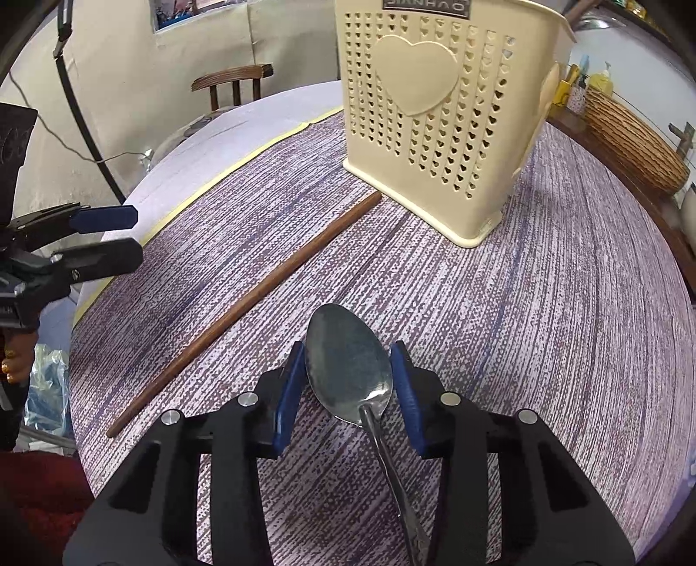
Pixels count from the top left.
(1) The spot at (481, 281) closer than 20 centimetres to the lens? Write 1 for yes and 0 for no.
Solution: 1
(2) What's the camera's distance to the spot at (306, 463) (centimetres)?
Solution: Somewhere near 9.8 centimetres.
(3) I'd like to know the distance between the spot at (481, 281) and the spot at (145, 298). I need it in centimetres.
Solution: I'd say 22.1 centimetres.
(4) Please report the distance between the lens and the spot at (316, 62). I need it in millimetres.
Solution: Close to 705 millimetres.
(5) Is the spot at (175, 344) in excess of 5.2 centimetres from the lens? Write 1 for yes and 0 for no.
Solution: 1
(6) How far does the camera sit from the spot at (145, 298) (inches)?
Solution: Roughly 5.7 inches from the viewpoint.
